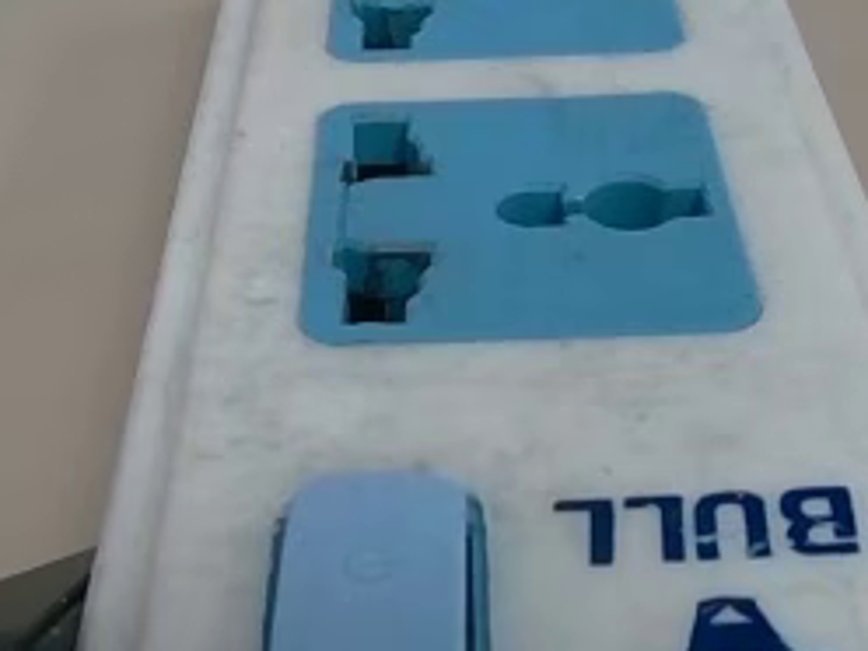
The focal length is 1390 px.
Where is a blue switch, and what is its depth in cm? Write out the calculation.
Location: (379, 558)
Edges: (271, 612), (481, 612)
Size in the image = 481 - 271 = 210 px
Real size ≈ 1.1 cm
Depth = focal length × real size / size in the image = 1390 × 1.1 / 210 = 7.3 cm
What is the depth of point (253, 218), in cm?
10.4
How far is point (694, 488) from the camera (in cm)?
8.2
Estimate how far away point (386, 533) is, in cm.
7.7
